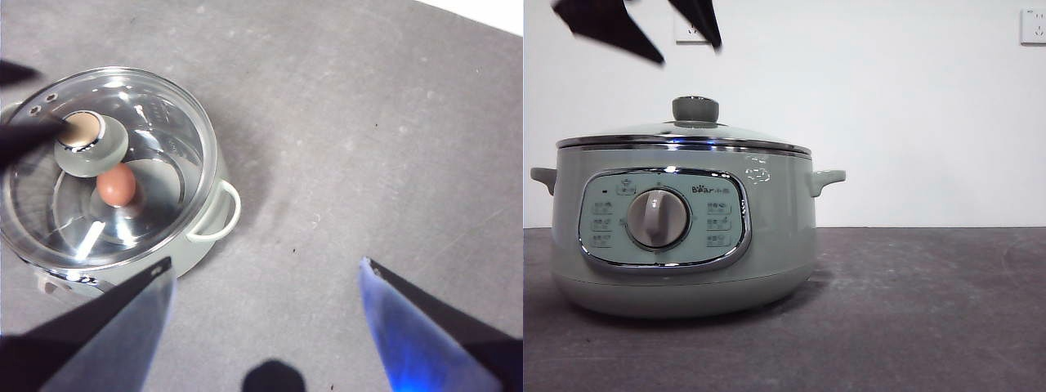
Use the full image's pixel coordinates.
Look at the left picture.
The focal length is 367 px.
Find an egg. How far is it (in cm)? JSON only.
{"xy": [117, 184], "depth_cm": 42.6}
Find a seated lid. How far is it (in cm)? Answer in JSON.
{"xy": [163, 163], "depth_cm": 50.9}
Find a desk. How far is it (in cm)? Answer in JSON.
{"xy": [367, 123], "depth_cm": 56.5}
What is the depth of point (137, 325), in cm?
8.8
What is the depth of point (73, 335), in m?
0.079
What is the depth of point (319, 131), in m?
0.561
